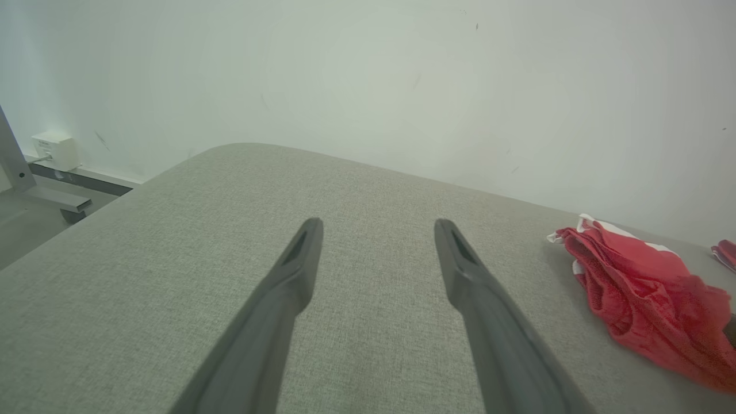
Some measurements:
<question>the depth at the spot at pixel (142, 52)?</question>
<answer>About 59.8 centimeters.</answer>
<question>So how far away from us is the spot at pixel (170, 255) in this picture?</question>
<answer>About 24.1 centimeters.</answer>
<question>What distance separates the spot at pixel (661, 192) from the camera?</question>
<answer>Close to 61.3 centimeters.</answer>
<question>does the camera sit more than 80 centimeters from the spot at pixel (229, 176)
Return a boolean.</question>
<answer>false</answer>
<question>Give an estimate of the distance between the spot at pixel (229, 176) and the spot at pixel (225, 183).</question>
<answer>Roughly 1.7 centimeters in a straight line.</answer>
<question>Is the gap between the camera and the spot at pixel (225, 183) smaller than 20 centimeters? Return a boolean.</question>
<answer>false</answer>
